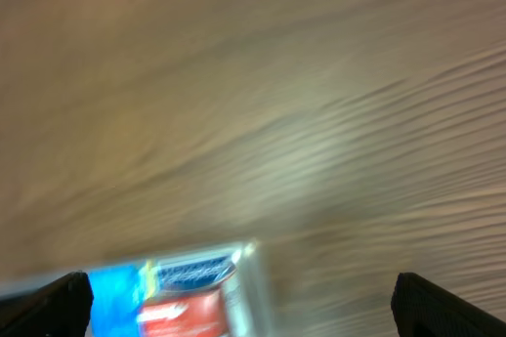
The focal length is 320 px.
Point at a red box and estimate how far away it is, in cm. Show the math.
Pixel: (183, 321)
Opposite edges: (144, 335), (225, 319)
Apparent size = sqrt((225 - 144)**2 + (335 - 319)**2) = 83 px
Actual size ~ 6.8 cm
Depth = focal length * actual size / apparent size = 320 * 6.8 / 83 = 26.2 cm
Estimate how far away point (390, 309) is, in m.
0.295
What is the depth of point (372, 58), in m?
0.314
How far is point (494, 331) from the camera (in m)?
0.060
